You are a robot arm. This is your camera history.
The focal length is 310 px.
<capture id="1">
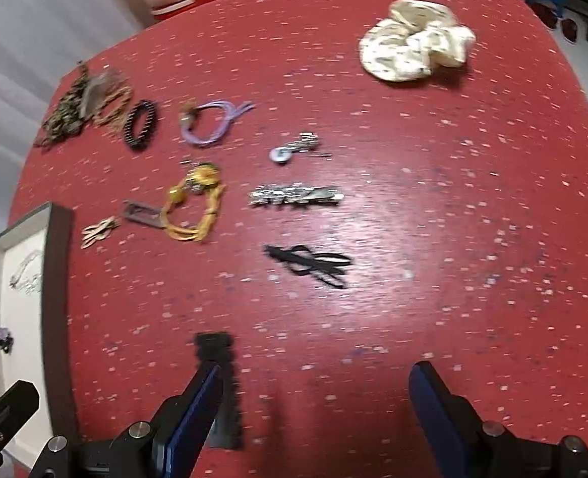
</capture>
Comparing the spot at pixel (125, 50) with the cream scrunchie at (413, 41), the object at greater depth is the spot at pixel (125, 50).
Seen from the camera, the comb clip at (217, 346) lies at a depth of 19 cm.
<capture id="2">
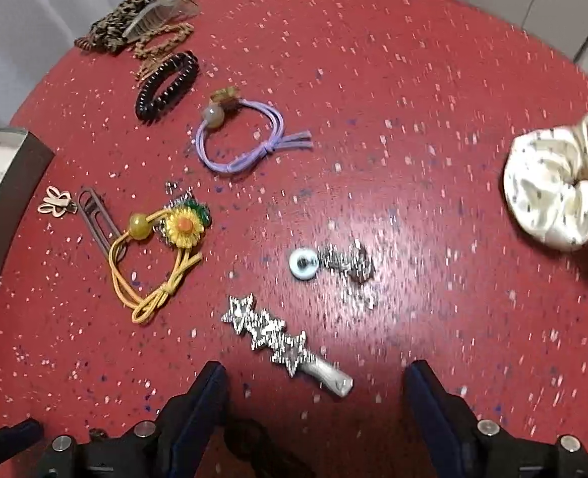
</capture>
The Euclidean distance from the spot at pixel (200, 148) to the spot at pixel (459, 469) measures 17 cm.
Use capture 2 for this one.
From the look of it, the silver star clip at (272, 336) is 12 cm from the camera.
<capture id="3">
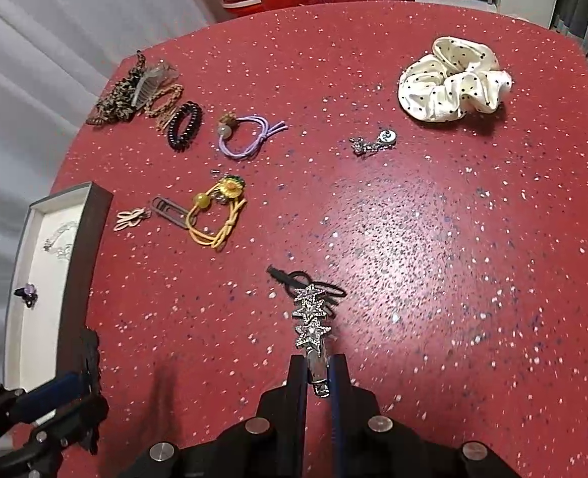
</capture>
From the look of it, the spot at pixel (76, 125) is 57 cm from the camera.
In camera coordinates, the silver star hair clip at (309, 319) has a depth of 14 cm.
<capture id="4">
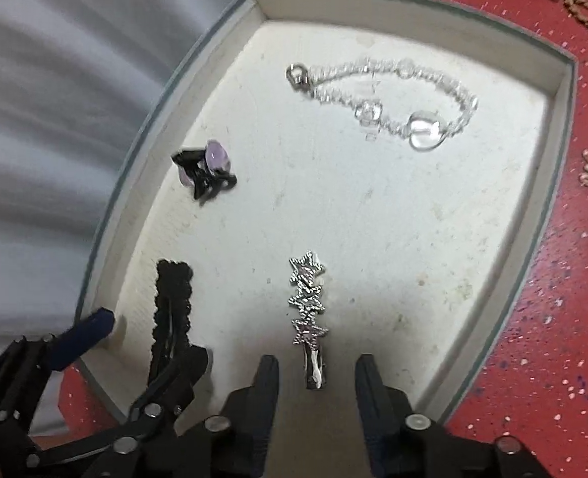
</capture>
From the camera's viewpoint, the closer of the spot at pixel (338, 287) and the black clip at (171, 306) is the spot at pixel (338, 287).
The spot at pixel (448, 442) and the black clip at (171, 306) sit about 16 cm from each other.
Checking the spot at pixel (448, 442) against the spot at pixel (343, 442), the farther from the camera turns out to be the spot at pixel (343, 442).
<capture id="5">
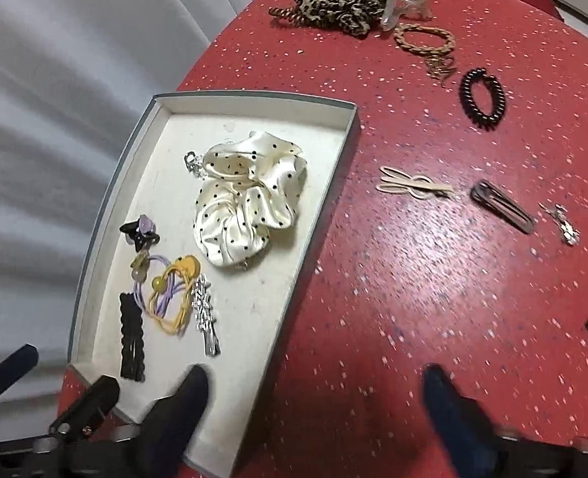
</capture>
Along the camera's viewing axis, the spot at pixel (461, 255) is 19 cm out.
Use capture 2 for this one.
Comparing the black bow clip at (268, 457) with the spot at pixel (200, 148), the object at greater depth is the spot at pixel (200, 148).
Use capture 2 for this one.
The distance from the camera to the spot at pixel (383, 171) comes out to 14 cm.
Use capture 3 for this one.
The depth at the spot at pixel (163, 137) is 32 cm.
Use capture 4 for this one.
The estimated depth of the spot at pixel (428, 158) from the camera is 13 cm.
